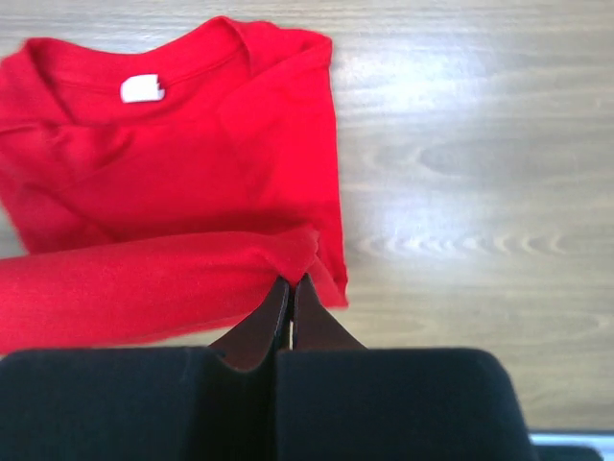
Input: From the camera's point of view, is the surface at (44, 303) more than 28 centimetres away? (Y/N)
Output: N
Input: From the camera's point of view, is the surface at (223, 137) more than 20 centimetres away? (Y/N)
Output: Y
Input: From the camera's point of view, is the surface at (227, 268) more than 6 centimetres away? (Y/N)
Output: Y
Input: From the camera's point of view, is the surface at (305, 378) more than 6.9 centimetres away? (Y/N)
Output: N
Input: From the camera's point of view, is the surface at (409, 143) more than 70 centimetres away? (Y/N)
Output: N
